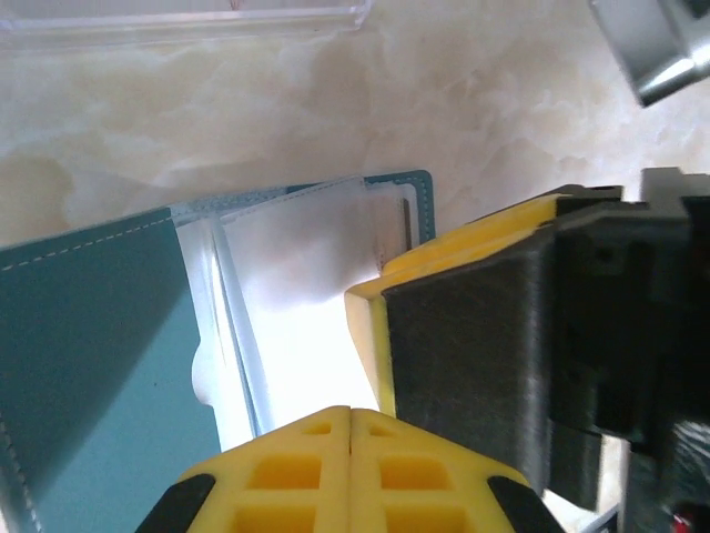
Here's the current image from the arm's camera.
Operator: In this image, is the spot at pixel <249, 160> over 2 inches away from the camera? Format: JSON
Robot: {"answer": true}
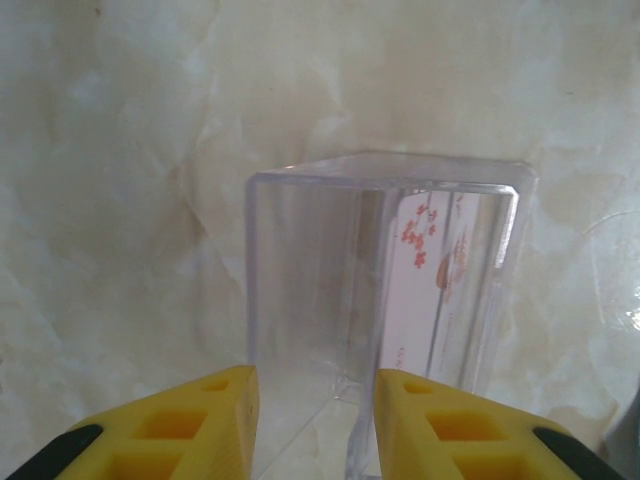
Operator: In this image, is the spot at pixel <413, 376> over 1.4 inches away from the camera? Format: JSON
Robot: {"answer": true}
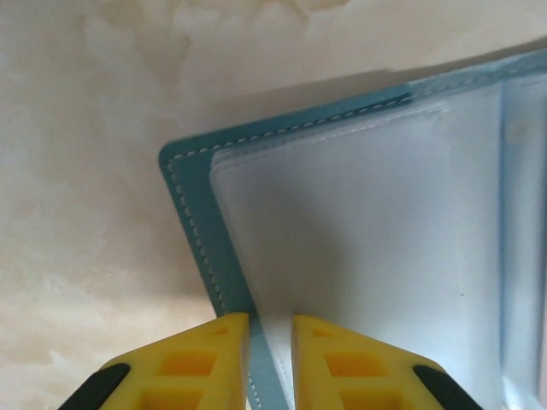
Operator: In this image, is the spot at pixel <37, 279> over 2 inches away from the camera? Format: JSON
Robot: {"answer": true}
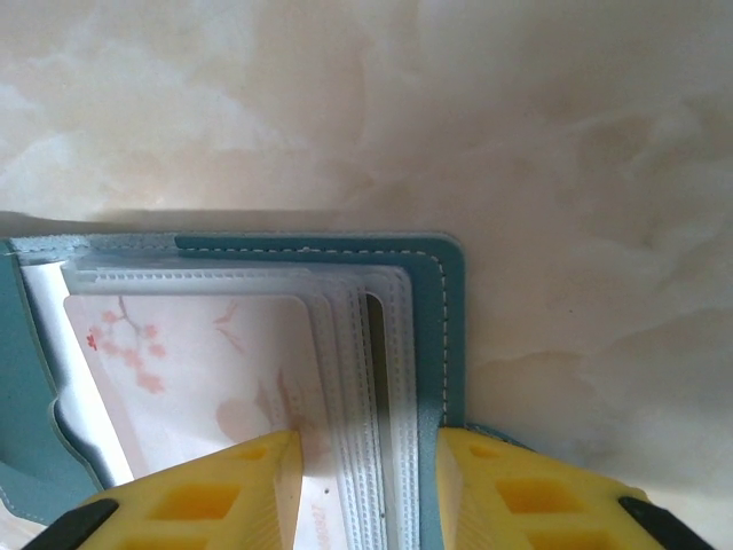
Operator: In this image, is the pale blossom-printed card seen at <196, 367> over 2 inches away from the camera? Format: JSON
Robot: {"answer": true}
